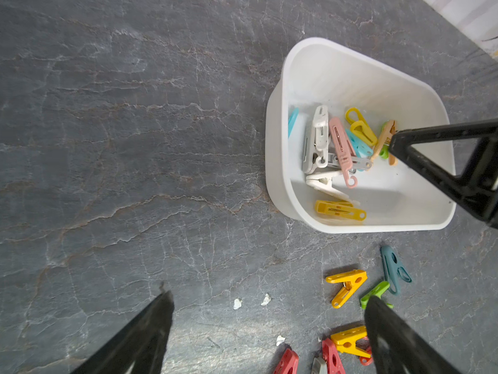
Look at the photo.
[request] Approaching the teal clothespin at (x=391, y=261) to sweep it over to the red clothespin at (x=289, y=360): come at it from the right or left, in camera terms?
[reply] Right
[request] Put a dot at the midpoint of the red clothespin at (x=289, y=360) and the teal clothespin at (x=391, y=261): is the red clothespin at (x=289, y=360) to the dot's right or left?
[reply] Left
